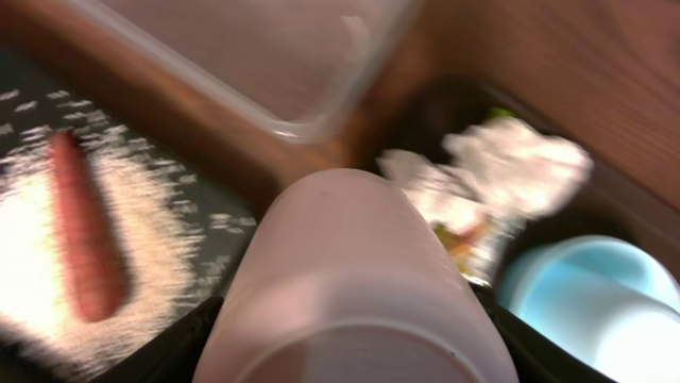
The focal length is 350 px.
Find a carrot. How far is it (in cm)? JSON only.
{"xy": [96, 272], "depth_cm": 21.8}
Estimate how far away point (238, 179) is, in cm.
25.3
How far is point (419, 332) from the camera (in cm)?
5.9
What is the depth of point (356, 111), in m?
0.261
